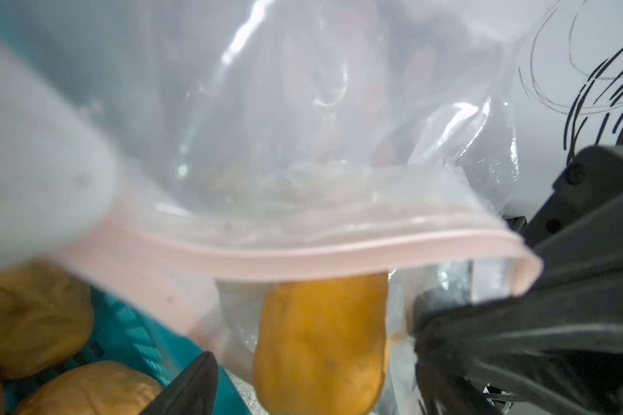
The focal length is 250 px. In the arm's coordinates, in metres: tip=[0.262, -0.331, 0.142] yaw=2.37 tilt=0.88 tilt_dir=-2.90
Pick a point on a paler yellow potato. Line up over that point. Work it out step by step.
Paler yellow potato: at (77, 412)
Spot straight below the gripper: (315, 367)
Offset right in the picture ≈ -0.079 m
Offset up in the picture ≈ -0.025 m
Picture right, in the arm's axes = (cos(yaw), sin(yaw)) = (cos(2.37), sin(2.37)) = (-0.717, 0.697)
Picture up, in the arm's axes = (-sin(yaw), cos(yaw)) = (-0.697, -0.717)
Move = offset right · picture right + offset up · picture up = -0.079 · (-0.717, 0.697) + (-0.025) · (-0.697, -0.717) = (0.074, -0.037) m
Target = tip + move = (0.262, -0.331) + (0.074, -0.037) = (0.336, -0.368) m
Length of the move = √(0.074² + (-0.037)²) = 0.083 m
Already lined up (within 0.02 m)? 0.083 ≥ 0.02, so no
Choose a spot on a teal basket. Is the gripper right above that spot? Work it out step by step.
Teal basket: at (127, 339)
Spot straight below the gripper: (315, 367)
Offset right in the picture ≈ -0.066 m
Offset up in the picture ≈ -0.001 m
Picture right, in the arm's axes = (cos(yaw), sin(yaw)) = (cos(2.37), sin(2.37)) = (-0.717, 0.697)
Picture up, in the arm's axes = (-sin(yaw), cos(yaw)) = (-0.697, -0.717)
Move = offset right · picture right + offset up · picture up = -0.066 · (-0.717, 0.697) + (-0.001) · (-0.697, -0.717) = (0.048, -0.045) m
Target = tip + move = (0.262, -0.331) + (0.048, -0.045) = (0.310, -0.376) m
Length of the move = √(0.048² + (-0.045)²) = 0.066 m
Lined up (within 0.02 m)? 0.066 ≥ 0.02, so no
